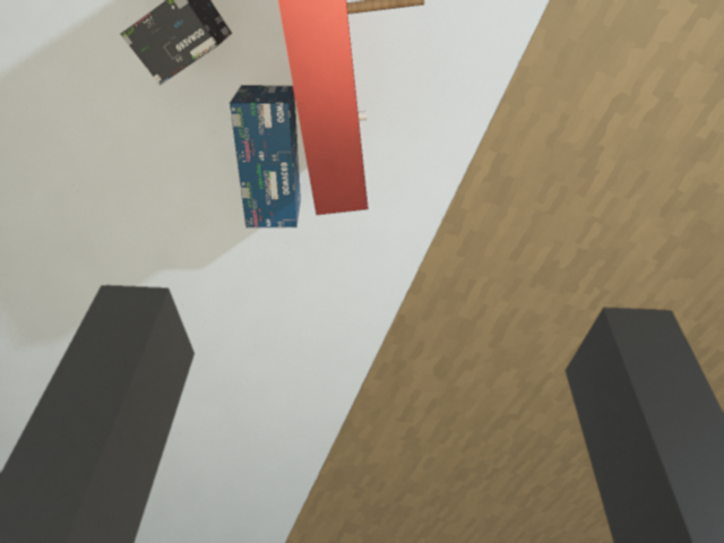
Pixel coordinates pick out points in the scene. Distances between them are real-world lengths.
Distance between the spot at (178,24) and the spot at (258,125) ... 96 millimeters
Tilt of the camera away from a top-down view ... 34°
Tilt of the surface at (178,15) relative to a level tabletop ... 0°
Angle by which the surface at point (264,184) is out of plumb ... 90°
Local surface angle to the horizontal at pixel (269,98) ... 88°
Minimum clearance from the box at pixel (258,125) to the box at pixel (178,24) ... 40 millimeters
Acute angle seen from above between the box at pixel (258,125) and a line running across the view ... 89°
